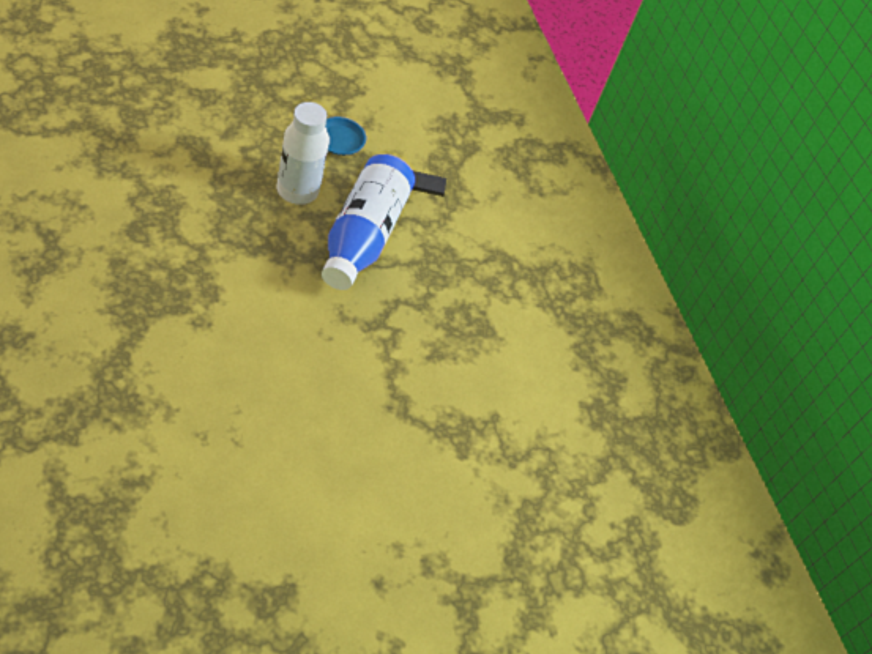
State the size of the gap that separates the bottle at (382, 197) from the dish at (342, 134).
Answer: Approx. 0.035 m.
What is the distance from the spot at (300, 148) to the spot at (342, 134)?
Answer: Approx. 0.133 m.
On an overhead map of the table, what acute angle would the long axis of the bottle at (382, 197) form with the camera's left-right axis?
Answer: Approx. 72°.
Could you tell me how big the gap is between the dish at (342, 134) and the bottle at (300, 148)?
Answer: Approx. 0.035 m.
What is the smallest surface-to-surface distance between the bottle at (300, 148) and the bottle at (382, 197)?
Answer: Approx. 0.033 m.
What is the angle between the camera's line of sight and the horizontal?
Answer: Approx. 53°.
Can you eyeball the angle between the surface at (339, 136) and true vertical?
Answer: Approx. 90°.
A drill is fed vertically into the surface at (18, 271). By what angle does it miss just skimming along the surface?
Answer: Approx. 90°.
